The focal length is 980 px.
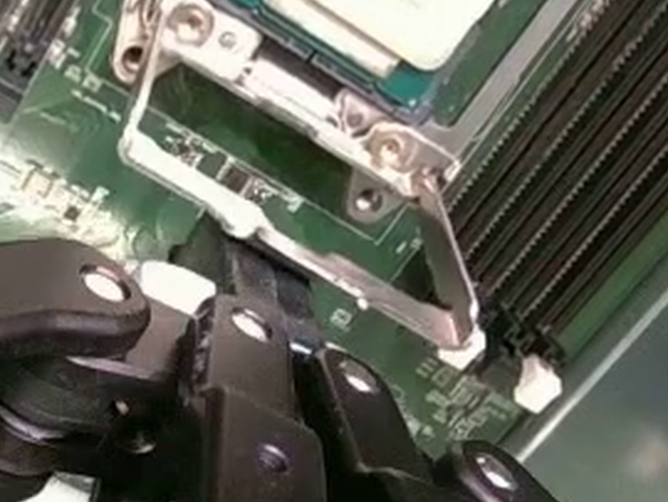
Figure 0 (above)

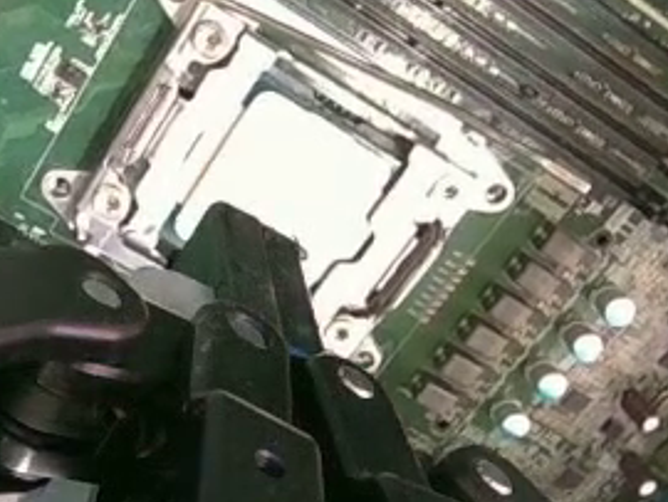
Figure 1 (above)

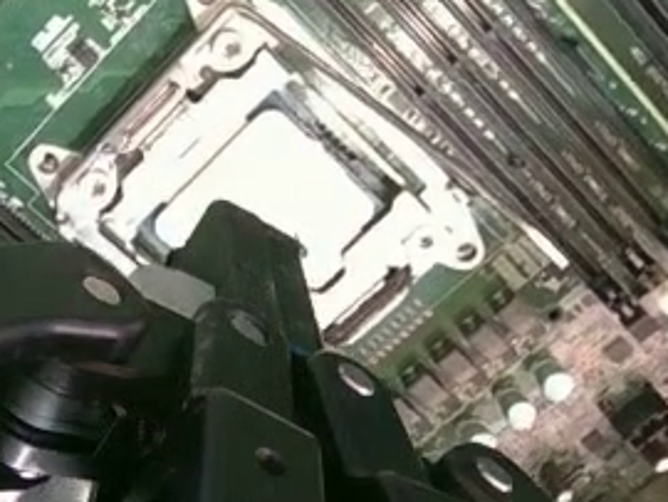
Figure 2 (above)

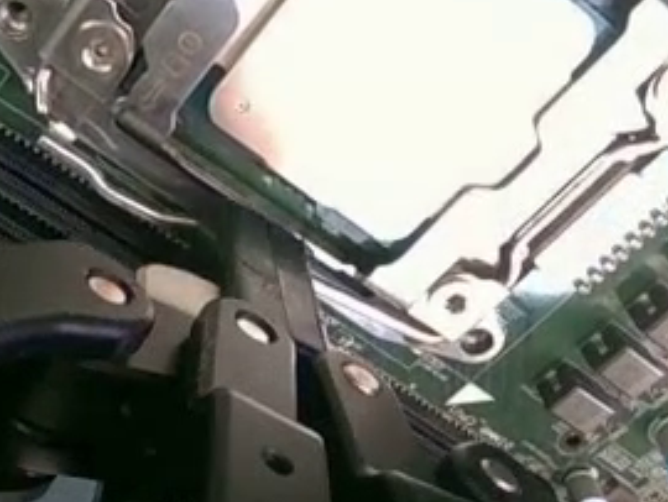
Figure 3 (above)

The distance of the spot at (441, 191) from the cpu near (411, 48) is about 24 mm.
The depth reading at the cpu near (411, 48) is 142 mm.
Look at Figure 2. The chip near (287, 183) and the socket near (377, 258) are 31 mm apart.
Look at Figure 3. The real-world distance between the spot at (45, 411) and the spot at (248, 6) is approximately 64 mm.
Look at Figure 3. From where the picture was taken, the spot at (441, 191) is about 155 mm away.
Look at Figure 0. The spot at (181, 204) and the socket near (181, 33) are 37 mm apart.
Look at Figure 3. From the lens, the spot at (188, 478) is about 88 mm away.
